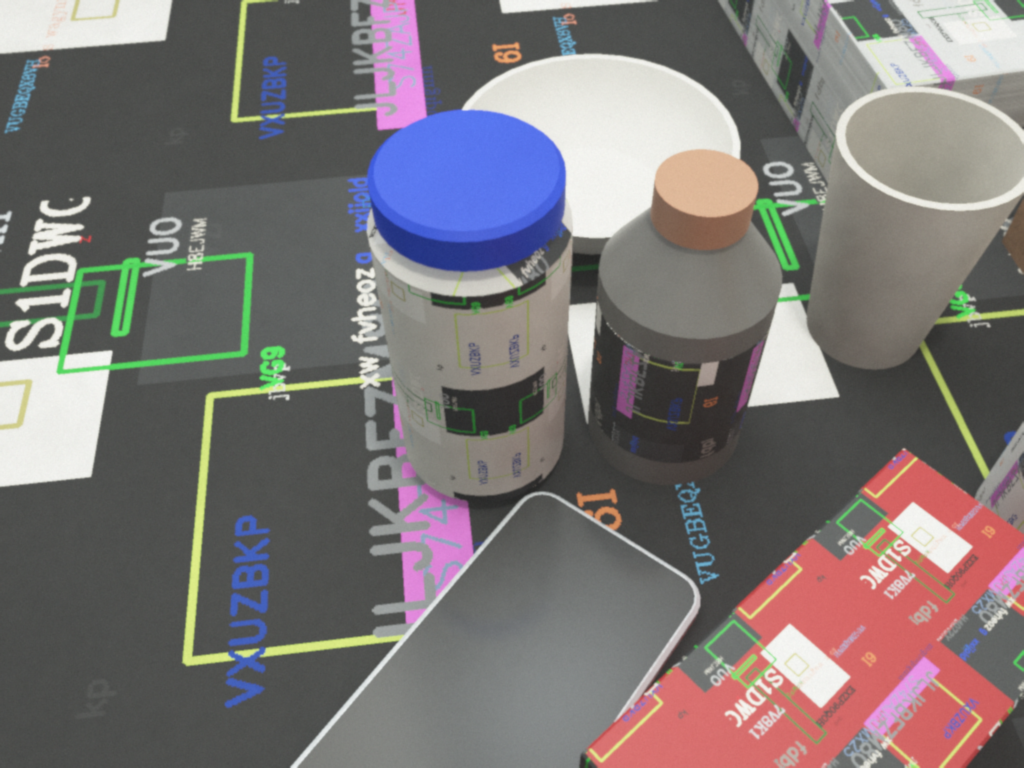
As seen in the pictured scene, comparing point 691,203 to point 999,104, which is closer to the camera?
point 691,203

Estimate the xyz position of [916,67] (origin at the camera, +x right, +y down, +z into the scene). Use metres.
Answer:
(0.167, -0.130, 0.407)

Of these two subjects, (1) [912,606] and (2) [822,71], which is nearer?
(1) [912,606]

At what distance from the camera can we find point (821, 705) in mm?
237

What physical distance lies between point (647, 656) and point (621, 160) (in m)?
0.250

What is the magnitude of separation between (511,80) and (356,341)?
15.0cm

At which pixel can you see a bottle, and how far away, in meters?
[681, 322], 0.299 meters

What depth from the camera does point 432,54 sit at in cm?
53.6

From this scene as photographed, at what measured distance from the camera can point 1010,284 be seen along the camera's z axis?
42.5 centimetres

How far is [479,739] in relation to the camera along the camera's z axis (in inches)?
11.84

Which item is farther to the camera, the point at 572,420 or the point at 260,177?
the point at 260,177

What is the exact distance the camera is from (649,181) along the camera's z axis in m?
0.463

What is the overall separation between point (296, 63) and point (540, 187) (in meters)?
0.317

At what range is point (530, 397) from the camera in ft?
1.034

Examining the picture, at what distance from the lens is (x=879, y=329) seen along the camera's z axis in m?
0.375

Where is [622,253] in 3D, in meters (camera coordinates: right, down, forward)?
(0.035, -0.041, 0.309)

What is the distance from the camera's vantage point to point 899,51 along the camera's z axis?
414 millimetres

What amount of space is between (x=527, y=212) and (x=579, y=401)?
5.54 inches
